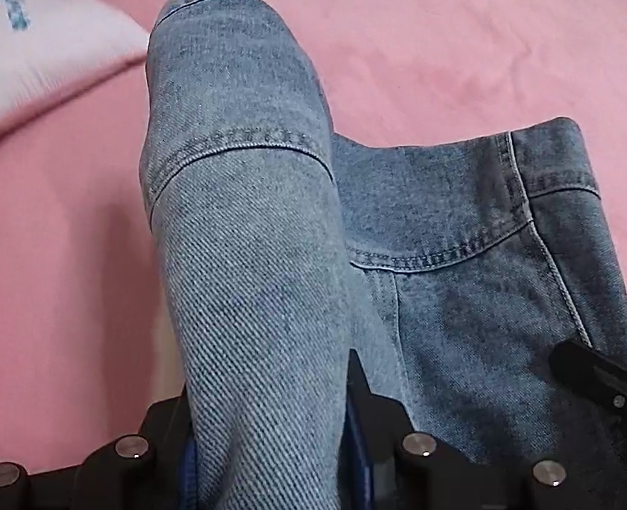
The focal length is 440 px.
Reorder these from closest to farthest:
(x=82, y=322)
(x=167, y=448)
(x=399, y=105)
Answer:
(x=167, y=448) < (x=82, y=322) < (x=399, y=105)

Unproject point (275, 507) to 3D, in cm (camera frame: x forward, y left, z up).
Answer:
(7.1, 0.6, -4.6)

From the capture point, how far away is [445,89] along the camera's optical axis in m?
0.666

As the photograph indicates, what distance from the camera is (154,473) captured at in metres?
0.070

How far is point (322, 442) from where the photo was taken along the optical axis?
8.2 cm

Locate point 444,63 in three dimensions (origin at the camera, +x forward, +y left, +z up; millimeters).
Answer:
(697, -234, 335)

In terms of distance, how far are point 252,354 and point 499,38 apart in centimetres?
92.0

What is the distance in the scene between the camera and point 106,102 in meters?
0.553

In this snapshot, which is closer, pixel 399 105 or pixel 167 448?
pixel 167 448

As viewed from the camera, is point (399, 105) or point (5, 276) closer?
point (5, 276)

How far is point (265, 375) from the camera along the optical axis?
85 millimetres

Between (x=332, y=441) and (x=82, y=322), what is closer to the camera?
(x=332, y=441)

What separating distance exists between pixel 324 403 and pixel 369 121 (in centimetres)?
57.4

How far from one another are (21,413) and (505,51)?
3.233 ft

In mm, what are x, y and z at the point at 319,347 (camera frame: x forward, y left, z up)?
(93, -1, -20)

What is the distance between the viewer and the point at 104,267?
458 millimetres

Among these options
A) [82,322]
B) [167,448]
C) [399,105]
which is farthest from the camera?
[399,105]

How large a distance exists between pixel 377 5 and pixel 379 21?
6.0cm

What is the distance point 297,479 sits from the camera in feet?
0.244

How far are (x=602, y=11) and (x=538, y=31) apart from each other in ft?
1.546

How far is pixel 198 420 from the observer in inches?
3.28

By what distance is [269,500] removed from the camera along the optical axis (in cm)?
7.1

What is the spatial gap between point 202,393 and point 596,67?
110.8 cm
